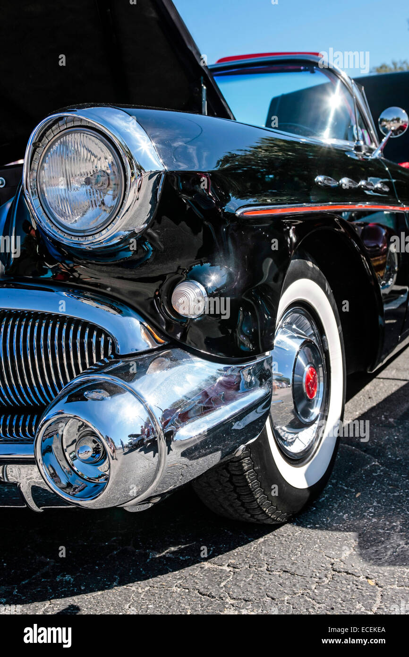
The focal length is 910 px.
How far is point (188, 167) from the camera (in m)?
1.694
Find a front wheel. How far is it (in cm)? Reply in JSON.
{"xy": [291, 411], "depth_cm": 199.0}
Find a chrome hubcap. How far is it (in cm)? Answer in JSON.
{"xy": [298, 384], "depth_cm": 200.8}
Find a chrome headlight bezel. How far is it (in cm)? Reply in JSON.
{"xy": [131, 171], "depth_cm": 163.0}
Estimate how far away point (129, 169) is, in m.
1.630
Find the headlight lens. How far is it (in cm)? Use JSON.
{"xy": [80, 181], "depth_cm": 166.1}
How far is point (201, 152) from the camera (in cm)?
172.8
